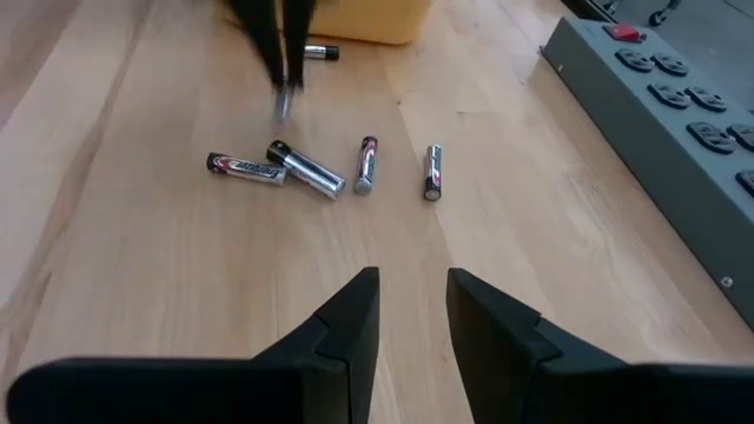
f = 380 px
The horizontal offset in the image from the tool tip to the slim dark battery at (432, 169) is 0.023 m to the right.
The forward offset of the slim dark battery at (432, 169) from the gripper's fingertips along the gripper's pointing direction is 0.141 m.
